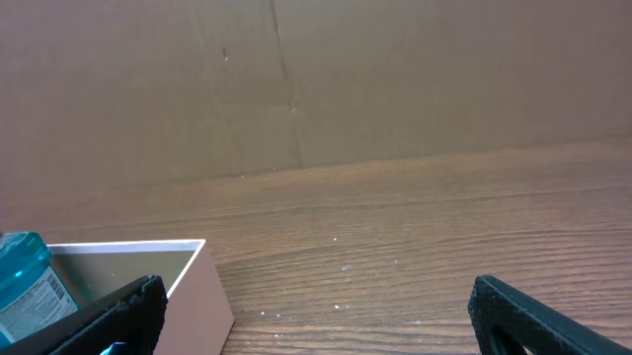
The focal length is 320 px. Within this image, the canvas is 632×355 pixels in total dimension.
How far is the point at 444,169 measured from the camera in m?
0.552

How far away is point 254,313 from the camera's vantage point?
0.333 meters

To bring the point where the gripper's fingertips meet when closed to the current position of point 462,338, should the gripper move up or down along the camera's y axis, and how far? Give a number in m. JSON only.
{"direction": "down", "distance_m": 0.105}

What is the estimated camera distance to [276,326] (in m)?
0.312

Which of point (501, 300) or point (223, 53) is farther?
point (223, 53)

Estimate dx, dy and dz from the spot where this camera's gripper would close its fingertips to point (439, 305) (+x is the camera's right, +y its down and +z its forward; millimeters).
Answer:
(122, 89, 211)

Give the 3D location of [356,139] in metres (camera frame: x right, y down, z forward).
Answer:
(0.083, -0.070, 0.607)

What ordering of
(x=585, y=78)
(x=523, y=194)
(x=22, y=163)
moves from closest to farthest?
(x=523, y=194)
(x=585, y=78)
(x=22, y=163)

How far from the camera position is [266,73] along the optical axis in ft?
1.861

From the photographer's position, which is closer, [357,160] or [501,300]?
[501,300]

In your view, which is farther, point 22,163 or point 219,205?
point 22,163

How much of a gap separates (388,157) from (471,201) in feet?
0.651

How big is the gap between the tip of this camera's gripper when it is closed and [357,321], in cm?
23.8

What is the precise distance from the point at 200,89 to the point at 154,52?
0.324ft

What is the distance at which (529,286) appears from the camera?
1.013ft

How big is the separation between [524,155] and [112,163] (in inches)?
31.66

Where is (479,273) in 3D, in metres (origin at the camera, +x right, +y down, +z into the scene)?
(0.174, 0.102, 0.334)

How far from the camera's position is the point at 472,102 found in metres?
0.558

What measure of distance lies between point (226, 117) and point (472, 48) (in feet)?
1.460

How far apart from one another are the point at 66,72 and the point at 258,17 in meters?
0.383

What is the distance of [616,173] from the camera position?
1.501 ft

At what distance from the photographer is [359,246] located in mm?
405

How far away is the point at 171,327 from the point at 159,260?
0.091 metres

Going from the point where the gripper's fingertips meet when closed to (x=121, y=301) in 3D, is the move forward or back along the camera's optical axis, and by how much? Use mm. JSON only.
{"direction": "back", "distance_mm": 19}

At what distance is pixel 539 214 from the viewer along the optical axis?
403 mm

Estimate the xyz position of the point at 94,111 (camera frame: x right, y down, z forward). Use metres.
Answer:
(-0.432, -0.127, 0.626)

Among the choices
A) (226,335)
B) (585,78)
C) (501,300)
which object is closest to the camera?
(501,300)
